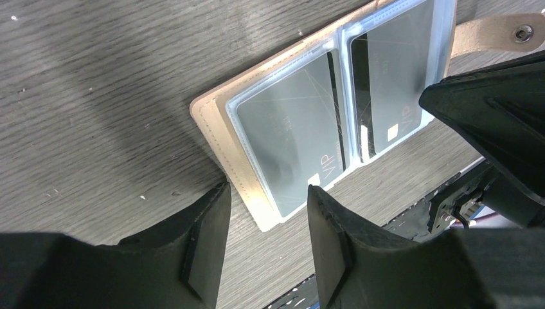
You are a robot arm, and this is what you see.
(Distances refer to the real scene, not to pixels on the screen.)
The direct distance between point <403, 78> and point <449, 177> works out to 19.7 cm.
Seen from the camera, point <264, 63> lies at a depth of 12.1 cm.
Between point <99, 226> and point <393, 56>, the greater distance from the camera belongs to point <393, 56>.
